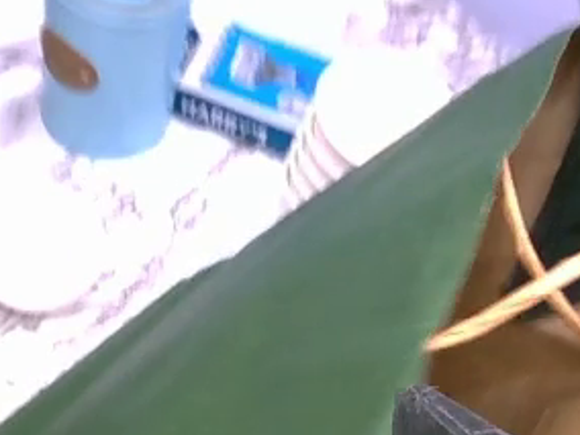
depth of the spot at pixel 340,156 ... 0.45 m
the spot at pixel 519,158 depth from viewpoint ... 0.27 m
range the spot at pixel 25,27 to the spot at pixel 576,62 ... 0.55 m
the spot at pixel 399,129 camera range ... 0.47 m
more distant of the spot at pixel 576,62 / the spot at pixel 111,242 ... The spot at pixel 111,242
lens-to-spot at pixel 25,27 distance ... 0.69 m
